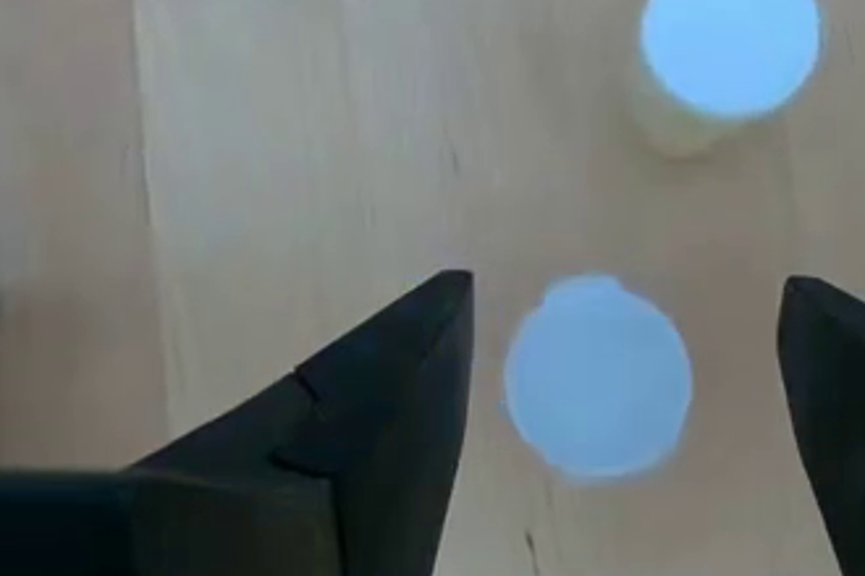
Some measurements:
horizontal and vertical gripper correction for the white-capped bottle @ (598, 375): left: 0.4 cm, down: 1.0 cm
